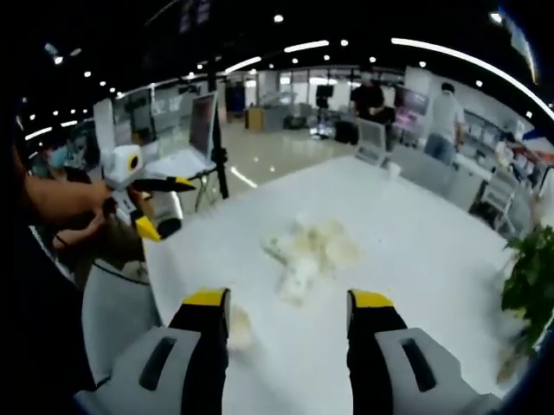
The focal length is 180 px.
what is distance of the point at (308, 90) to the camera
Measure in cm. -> Approximately 456.8 cm
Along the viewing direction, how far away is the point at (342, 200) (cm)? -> Approximately 69.0 cm
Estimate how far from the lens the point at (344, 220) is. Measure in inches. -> Approximately 23.1 in
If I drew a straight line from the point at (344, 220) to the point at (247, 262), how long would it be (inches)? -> Approximately 13.3 in
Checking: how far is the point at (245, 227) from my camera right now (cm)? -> Approximately 55.6 cm
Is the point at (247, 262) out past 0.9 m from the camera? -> No
